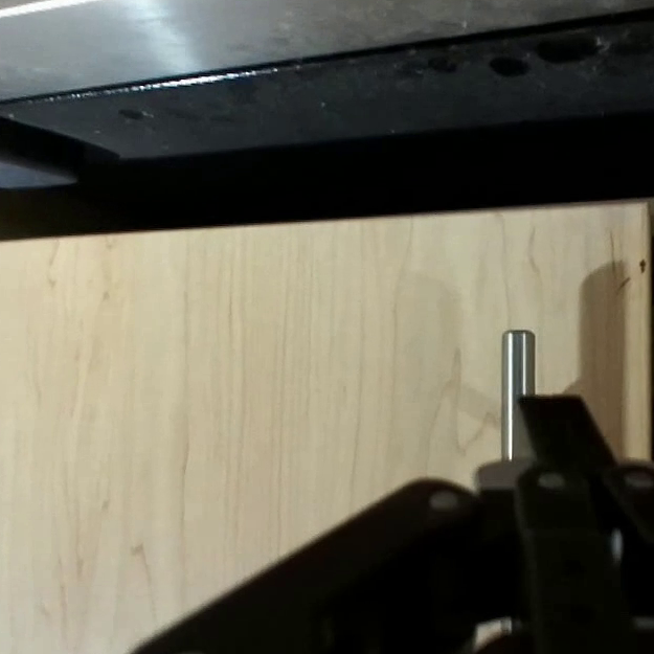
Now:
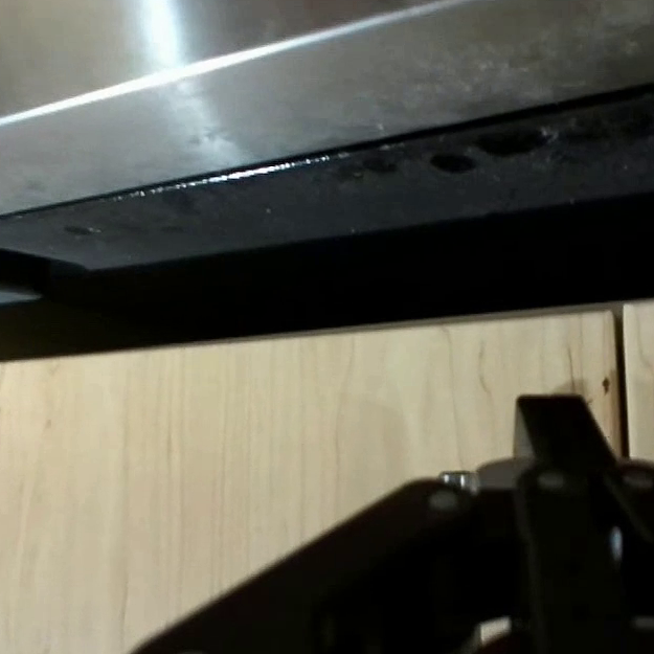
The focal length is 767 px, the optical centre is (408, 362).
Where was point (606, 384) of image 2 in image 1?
[642, 265]
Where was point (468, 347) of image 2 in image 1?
[520, 232]
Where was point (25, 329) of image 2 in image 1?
[54, 215]
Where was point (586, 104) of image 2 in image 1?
[644, 16]
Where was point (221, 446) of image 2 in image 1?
[282, 316]
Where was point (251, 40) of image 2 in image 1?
out of view
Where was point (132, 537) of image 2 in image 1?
[193, 398]
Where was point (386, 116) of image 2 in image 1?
[473, 14]
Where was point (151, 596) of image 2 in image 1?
[212, 451]
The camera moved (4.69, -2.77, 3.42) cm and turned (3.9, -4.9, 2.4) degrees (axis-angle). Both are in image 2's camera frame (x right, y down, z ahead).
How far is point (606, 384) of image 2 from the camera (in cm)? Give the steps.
Match in image 1: (642, 265)
Lens distortion: small
Without the rotation = (642, 265) rotated by (-3.9, 4.9, -2.4) degrees = (711, 304)
Shift in x = 711 − 606 = 105 px
Pixels from centre = 711 − 408 = 303 px
Depth = (focal length × move right − pixels from centre × move ahead) ÷ shift = (767 × 4.69 − 303 × 3.42) ÷ 105 = (3597.23 − 1036.26) ÷ 105 = 2560.97 ÷ 105 = 24.4 cm
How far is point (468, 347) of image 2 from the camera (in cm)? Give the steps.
Match in image 1: (520, 232)
Lens distortion: small
Without the rotation = (520, 232) rotated by (-3.9, 4.9, -2.4) degrees = (582, 278)
Shift in x = 582 − 468 = 114 px
Pixels from centre = 582 − 408 = 174 px
Depth = (focal length × move right − pixels from centre × move ahead) ÷ shift = (767 × 4.69 − 174 × 3.42) ÷ 114 = (3597.23 − 595.08) ÷ 114 = 3002.15 ÷ 114 = 26.3 cm
